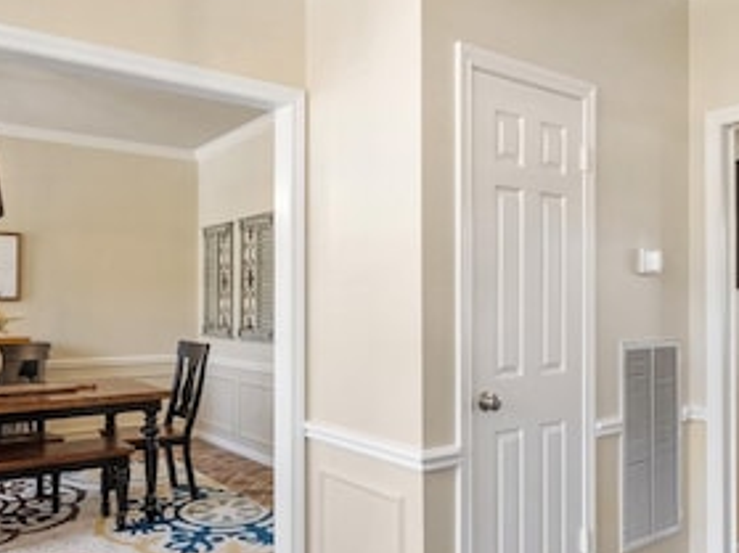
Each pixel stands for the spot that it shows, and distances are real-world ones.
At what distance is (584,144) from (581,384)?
39.5 inches

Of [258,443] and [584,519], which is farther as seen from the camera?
[258,443]

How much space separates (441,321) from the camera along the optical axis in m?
2.39

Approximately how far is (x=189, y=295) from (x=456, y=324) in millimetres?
4921

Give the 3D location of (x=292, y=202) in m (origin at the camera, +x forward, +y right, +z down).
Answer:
(2.88, -0.32, -0.30)

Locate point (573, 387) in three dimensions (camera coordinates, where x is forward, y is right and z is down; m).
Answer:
(2.80, 0.84, 0.47)

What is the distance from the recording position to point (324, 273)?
2809 millimetres

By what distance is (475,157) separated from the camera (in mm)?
2503

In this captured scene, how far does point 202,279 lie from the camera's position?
6.82m

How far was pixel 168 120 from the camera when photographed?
5.72 meters

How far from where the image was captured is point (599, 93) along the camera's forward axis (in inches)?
117

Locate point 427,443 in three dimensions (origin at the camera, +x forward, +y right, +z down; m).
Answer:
(2.33, 0.20, 0.58)

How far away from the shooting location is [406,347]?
2388 millimetres

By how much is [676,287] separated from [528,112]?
1.26 metres

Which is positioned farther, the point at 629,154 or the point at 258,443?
the point at 258,443

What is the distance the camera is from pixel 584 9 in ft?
9.66

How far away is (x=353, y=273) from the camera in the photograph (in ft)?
8.72

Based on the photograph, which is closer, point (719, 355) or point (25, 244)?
point (719, 355)

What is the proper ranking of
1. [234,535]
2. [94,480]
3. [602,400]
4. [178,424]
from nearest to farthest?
[602,400], [234,535], [94,480], [178,424]

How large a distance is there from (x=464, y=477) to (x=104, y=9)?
6.97 feet

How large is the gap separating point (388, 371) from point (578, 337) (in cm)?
89

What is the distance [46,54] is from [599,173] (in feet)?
7.24

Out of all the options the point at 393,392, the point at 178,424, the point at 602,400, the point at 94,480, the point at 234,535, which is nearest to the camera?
the point at 393,392
